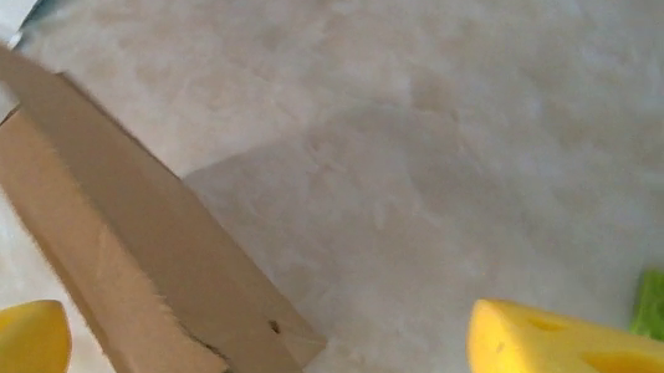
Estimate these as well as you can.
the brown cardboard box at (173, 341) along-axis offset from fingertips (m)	0.049
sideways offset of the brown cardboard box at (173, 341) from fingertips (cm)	left 3.1
